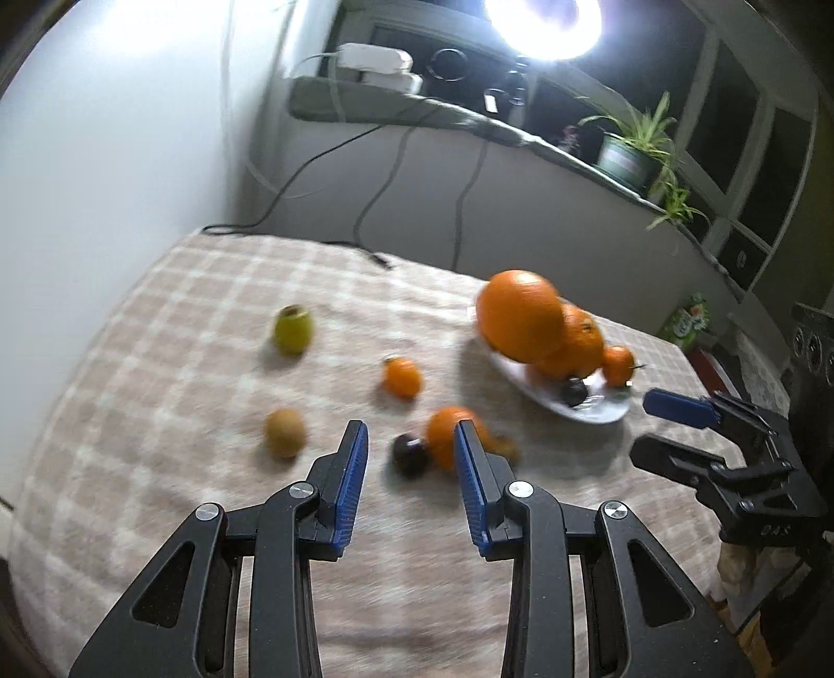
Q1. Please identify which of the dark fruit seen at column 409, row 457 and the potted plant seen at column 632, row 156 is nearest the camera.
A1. the dark fruit

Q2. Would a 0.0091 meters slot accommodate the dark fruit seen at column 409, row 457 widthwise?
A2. no

